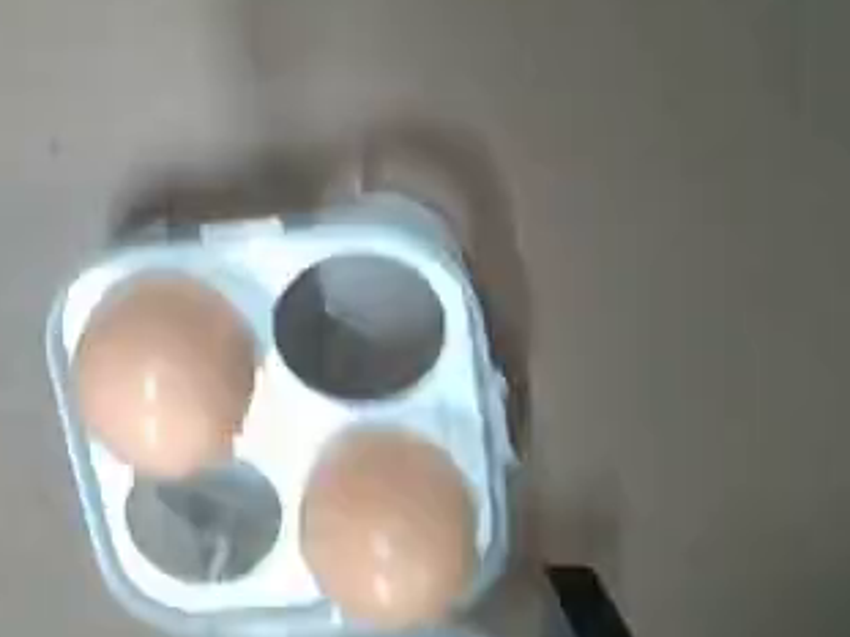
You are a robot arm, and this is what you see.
<question>need width of the brown egg @ <386, 523>
Measure in millimetres. Answer in JSON.</question>
<answer>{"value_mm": 40}</answer>
<question>Along the viewing direction, how far away is the brown egg @ <386, 523>? Measure in millimetres. Answer in JSON.</question>
<answer>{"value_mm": 239}</answer>
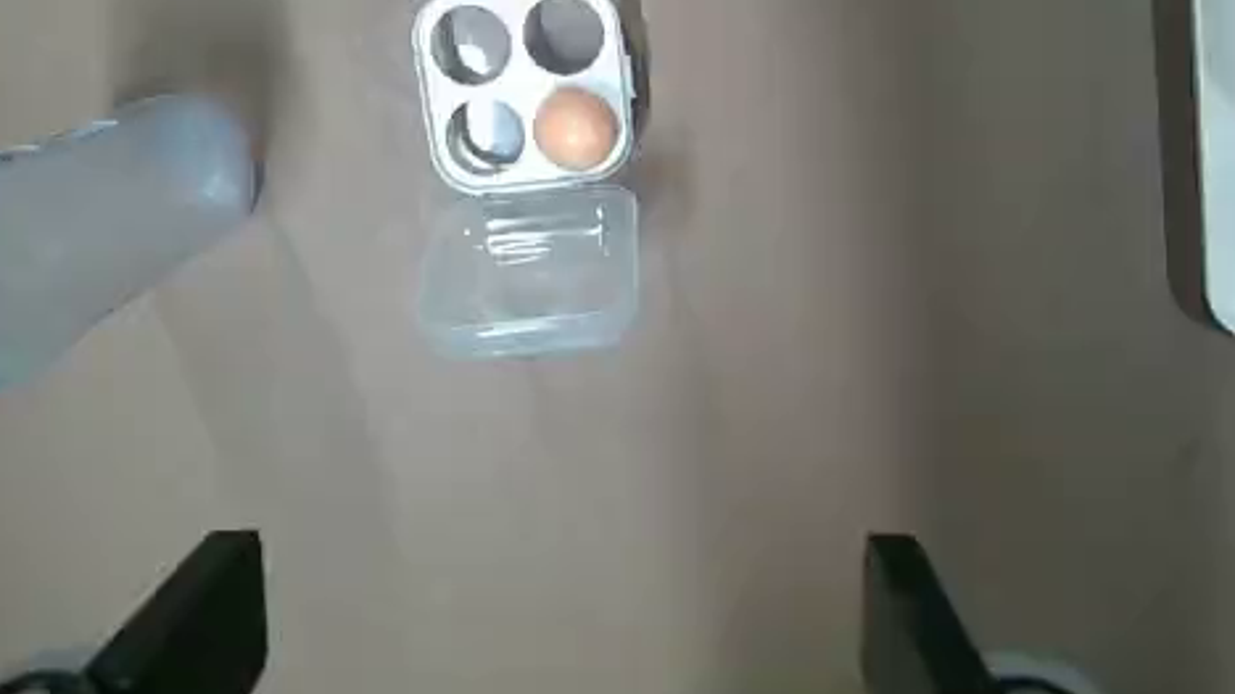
<question>Along the viewing direction, how far away is the brown egg @ <576, 130>? Measure in millimetres. Answer in JSON.</question>
<answer>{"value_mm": 494}</answer>
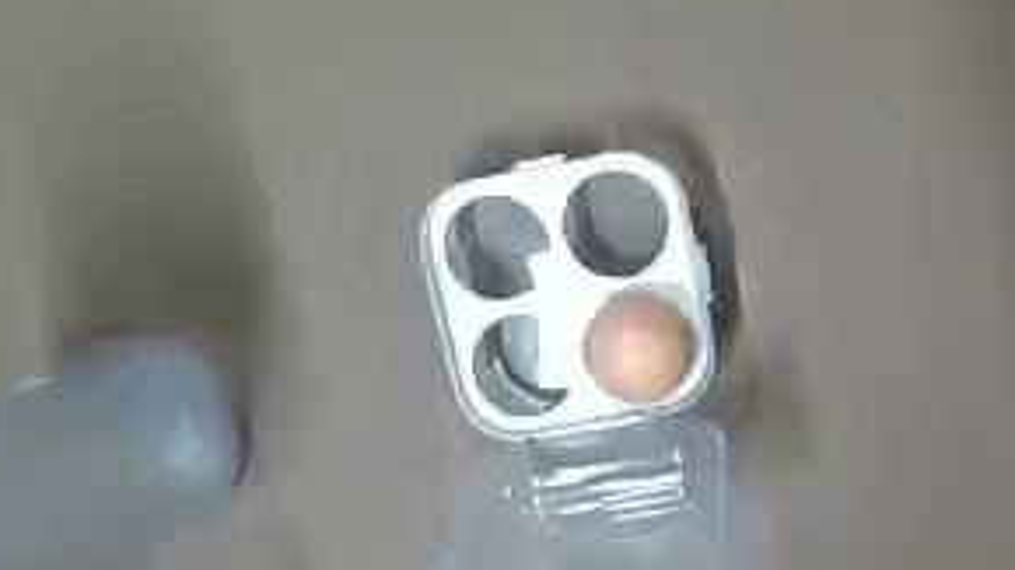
<question>Along the viewing direction, how far away is the brown egg @ <635, 340>? Measure in millimetres. Answer in JSON.</question>
<answer>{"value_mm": 497}</answer>
